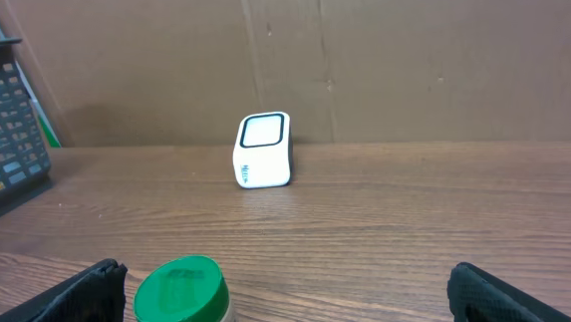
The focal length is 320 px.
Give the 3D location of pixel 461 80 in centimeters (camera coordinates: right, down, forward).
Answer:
(29.3, -13.4, 52.4)

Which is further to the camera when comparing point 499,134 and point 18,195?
point 18,195

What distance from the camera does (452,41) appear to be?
0.50m

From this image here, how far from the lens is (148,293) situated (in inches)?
9.42

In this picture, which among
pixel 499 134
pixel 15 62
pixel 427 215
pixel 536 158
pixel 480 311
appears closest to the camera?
pixel 480 311

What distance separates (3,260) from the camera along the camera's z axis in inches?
18.14

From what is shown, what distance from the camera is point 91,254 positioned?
439 mm

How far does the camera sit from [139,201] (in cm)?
55.3

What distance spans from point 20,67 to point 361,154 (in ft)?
3.08

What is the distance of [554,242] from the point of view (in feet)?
1.06

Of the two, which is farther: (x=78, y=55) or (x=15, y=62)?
(x=78, y=55)

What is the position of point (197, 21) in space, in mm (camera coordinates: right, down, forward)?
(-172, -274, 637)

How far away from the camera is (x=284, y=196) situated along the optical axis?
49.4 centimetres

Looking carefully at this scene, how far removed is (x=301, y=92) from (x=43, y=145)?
51.9 cm

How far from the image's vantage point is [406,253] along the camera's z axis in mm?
345

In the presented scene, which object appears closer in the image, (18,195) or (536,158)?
(536,158)

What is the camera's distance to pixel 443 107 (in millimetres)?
552

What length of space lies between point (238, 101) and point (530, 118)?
1.751ft

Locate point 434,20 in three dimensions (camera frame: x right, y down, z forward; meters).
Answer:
(0.236, -0.222, 0.499)

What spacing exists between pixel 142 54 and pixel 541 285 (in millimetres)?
786

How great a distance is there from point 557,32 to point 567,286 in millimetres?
376

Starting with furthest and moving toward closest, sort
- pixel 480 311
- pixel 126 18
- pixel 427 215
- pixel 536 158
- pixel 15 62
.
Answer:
pixel 126 18 → pixel 15 62 → pixel 536 158 → pixel 427 215 → pixel 480 311

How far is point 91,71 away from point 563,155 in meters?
0.98
